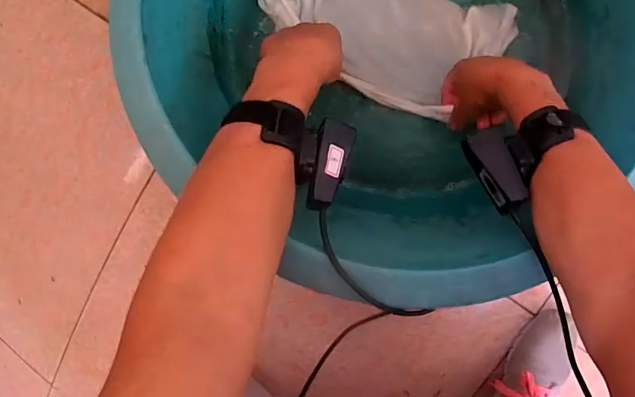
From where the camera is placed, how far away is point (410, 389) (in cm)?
55.4

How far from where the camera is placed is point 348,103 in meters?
0.508

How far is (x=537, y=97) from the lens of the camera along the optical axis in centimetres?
34.3

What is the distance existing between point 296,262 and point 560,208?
0.206m

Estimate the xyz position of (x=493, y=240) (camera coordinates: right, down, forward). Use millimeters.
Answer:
(153, 37, 383)

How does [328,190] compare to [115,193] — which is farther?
[115,193]

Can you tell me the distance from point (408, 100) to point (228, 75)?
0.202 meters

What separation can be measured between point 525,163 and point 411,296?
0.141 m

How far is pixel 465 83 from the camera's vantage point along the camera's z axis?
430mm

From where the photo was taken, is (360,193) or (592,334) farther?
(360,193)

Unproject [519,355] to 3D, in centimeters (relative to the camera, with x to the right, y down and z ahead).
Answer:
(25.4, 20.1, 52.7)

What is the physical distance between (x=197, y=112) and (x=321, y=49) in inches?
4.99

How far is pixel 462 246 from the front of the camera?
0.380 meters

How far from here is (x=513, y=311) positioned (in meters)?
0.543

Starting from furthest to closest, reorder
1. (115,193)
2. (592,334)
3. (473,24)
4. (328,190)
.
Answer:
1. (115,193)
2. (473,24)
3. (328,190)
4. (592,334)

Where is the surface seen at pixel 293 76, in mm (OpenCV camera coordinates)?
(-19, -92, 345)

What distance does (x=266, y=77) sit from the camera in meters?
0.355

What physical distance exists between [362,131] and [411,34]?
0.127 m

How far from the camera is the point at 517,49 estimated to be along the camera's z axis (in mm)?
490

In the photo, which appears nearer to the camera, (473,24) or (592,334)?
(592,334)

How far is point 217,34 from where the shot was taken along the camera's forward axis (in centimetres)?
48.1

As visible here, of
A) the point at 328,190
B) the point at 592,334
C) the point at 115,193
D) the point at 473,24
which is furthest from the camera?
the point at 115,193

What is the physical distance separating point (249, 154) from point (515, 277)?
0.233 meters
